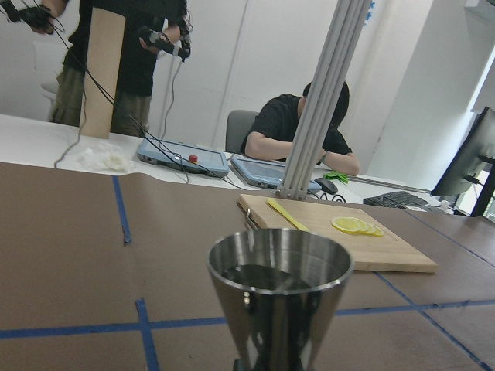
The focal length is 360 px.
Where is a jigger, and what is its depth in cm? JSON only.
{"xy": [289, 317], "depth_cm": 17.9}
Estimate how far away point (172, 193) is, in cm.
69.3
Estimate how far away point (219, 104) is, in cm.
271.5
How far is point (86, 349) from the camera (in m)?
0.315
